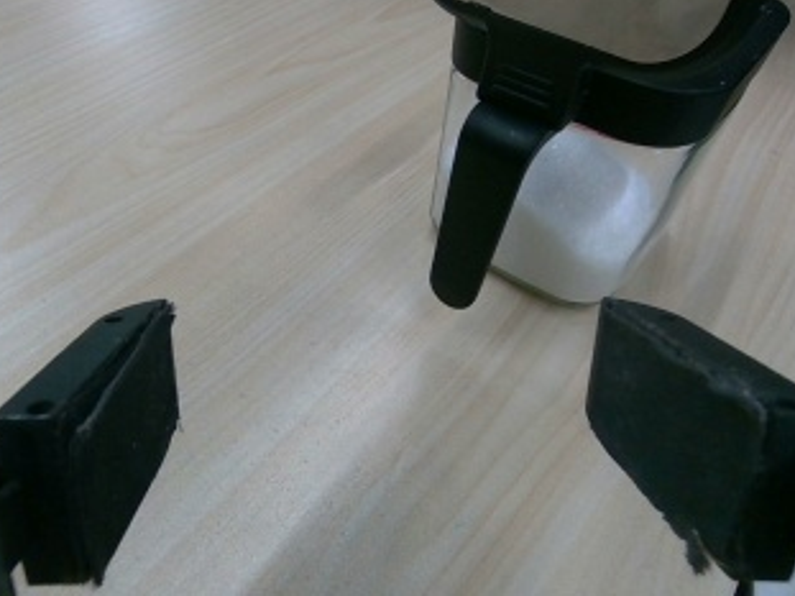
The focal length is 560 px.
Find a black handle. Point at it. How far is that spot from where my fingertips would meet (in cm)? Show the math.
Where the fingertips would meet: at (387, 326), depth ≈ 11.4 cm
Black handle: at (499, 141), depth ≈ 13.3 cm
Ahead = object depth - fingertip depth = 13.3 - 11.4 = 1.9 cm
Right of the fingertips ≈ 2.9 cm
Down from the fingertips ≈ -4.3 cm
Distance = √(ahead² + right² + down²) = √(1.9² + 2.9² + (-4.3)²) = 5.5 cm
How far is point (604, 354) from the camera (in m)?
0.094
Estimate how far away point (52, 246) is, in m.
0.209
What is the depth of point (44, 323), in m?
0.185
